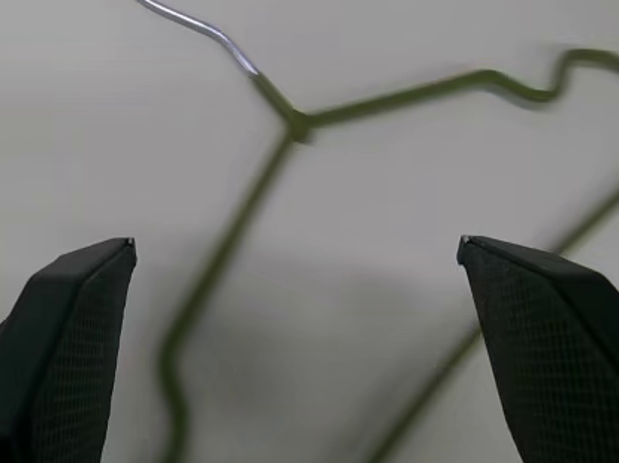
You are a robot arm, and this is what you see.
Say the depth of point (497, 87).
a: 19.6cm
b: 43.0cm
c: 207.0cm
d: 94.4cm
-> a
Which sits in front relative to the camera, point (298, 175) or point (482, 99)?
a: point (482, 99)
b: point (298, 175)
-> b
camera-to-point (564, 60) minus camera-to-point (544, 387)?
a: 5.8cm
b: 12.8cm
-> b
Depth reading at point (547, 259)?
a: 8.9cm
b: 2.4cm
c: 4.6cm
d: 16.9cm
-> a
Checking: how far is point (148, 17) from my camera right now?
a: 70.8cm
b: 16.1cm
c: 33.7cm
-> b
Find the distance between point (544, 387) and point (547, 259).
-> 1.8cm
